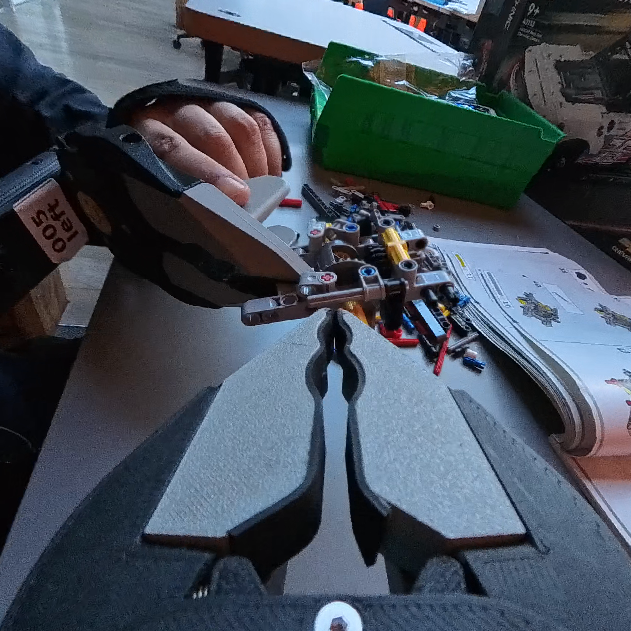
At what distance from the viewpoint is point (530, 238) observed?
50.0cm

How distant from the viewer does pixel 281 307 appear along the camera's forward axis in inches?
6.31

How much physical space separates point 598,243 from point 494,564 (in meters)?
0.60

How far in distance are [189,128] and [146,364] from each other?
12.9cm

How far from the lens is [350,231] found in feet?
0.61

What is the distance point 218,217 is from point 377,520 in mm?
140

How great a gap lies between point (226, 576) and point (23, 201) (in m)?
0.23

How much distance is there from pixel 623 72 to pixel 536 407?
1.547 ft

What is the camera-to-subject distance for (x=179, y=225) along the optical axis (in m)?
0.19

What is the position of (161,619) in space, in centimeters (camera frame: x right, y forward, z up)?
(-1.9, 4.8, -3.8)

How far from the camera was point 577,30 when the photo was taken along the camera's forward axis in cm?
54.2

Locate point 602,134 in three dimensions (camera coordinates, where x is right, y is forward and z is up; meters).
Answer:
(0.366, 0.518, 0.228)

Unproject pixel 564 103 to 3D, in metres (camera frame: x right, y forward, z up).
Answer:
(0.342, 0.562, 0.286)

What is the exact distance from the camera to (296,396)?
0.09 m

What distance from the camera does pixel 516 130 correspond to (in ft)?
1.57

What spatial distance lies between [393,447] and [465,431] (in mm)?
16

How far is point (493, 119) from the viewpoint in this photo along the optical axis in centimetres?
47.2

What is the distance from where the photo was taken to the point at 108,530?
6.4cm
